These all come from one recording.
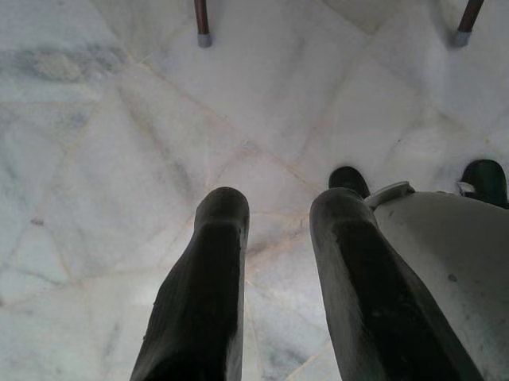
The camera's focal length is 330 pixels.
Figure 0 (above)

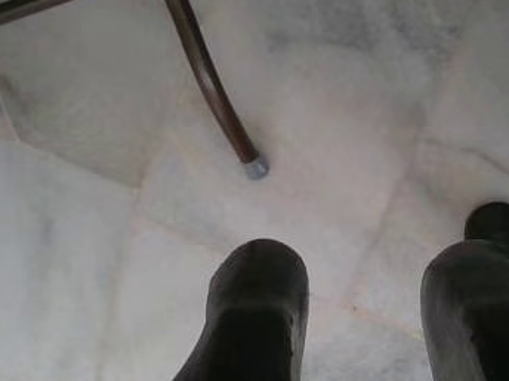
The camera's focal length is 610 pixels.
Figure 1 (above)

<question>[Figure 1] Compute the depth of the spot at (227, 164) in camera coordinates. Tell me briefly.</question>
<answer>It's about 65.7cm away.</answer>
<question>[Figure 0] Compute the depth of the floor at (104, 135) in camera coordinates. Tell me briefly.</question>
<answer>That's 65.1cm.</answer>
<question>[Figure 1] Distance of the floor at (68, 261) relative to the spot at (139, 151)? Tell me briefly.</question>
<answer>I'd say 15.3cm.</answer>
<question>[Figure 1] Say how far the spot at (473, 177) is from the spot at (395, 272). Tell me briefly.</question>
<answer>About 12.4cm apart.</answer>
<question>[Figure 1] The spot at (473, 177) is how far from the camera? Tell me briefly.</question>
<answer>Roughly 58.2cm from the viewpoint.</answer>
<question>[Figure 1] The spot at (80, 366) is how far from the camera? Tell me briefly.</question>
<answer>Roughly 71.0cm.</answer>
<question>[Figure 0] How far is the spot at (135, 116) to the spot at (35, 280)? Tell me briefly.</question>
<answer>43.1cm</answer>
